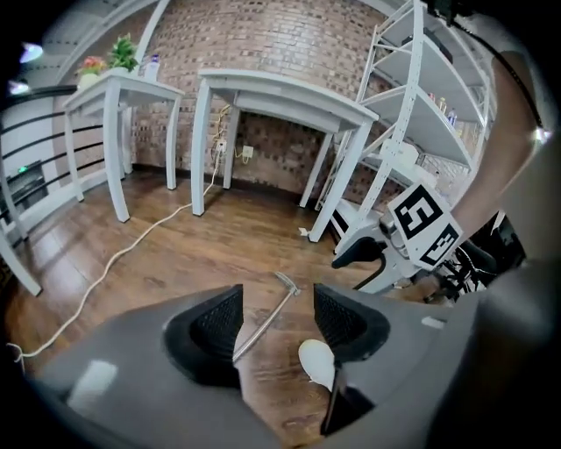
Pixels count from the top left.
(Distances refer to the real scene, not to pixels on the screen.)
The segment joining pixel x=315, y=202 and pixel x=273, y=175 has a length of 47.8 centimetres.
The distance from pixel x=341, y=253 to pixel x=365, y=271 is 66.9 centimetres.
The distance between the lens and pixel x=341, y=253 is 23.0 centimetres.
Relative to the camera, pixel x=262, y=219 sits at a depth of 87.4 centimetres.
